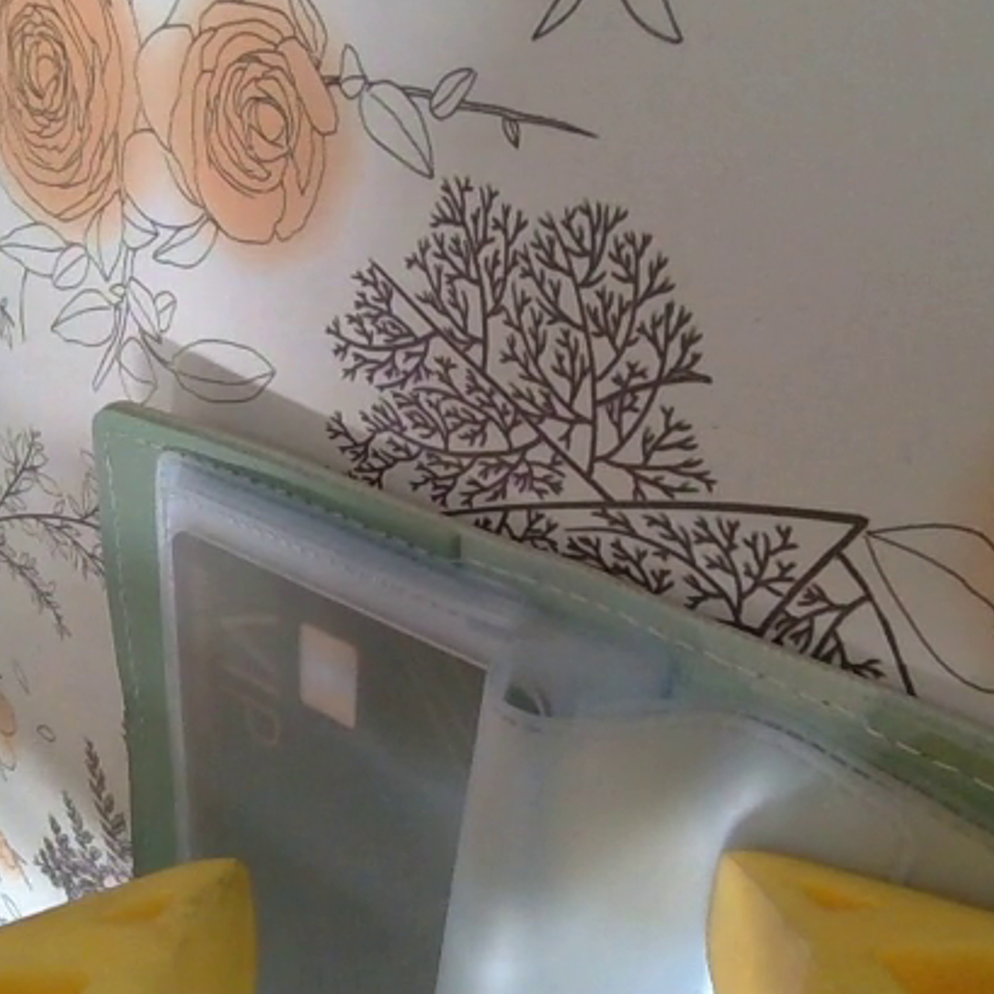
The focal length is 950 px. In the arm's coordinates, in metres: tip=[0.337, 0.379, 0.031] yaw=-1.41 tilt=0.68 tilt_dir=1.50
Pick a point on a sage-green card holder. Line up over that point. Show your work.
Sage-green card holder: pixel (483, 762)
Going straight down, the gripper lands at: (573, 827)
Gap right in the image ≈ -0.013 m
Gap up in the image ≈ 0.004 m
Image right, in the arm's axes = (cos(yaw), sin(yaw)) = (cos(-1.41), sin(-1.41)) = (0.160, -0.987)
Image up, in the arm's axes = (-sin(yaw), cos(yaw)) = (0.987, 0.160)
Move = gap right × image right + gap up × image up = -0.013 × (0.160, -0.987) + 0.004 × (0.987, 0.160) = (0.002, 0.013) m
New position = tip + move = (0.337, 0.379) + (0.002, 0.013) = (0.339, 0.392) m
Distance to move = √(0.002² + 0.013²) = 0.013 m
Lined up before moving (within 0.02 m)? 0.013 < 0.02, so yes
